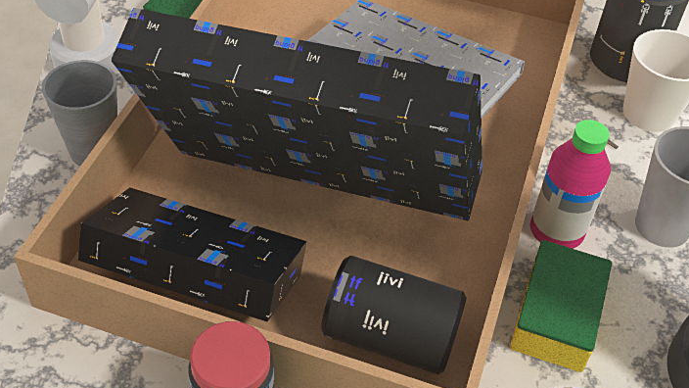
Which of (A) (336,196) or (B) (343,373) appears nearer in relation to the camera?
(B) (343,373)

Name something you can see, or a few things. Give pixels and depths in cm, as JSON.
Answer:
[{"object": "jar", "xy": [232, 380], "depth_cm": 67.8}, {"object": "cup", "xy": [658, 92], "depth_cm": 96.6}, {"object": "sponge", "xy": [562, 306], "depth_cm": 80.7}, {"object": "bottle", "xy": [573, 186], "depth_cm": 83.3}]

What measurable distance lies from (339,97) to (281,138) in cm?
11.1

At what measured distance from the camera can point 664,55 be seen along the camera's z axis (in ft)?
3.330

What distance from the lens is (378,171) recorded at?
0.814 meters

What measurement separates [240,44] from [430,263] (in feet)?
0.935

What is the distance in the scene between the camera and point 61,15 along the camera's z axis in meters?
0.956

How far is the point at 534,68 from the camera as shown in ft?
3.521

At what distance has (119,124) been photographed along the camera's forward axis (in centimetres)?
87.8

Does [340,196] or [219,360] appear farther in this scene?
[340,196]

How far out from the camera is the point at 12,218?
0.891 metres

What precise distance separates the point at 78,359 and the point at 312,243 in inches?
9.50

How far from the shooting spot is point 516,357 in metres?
0.818

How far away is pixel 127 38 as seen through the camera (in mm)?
763

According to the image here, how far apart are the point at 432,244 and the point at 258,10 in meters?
0.404

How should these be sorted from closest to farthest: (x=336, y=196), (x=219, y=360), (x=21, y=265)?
(x=219, y=360)
(x=21, y=265)
(x=336, y=196)

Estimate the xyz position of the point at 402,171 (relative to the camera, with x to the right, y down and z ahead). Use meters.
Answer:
(0.051, -0.019, 0.796)

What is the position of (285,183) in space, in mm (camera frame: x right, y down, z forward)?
(-61, -11, 935)
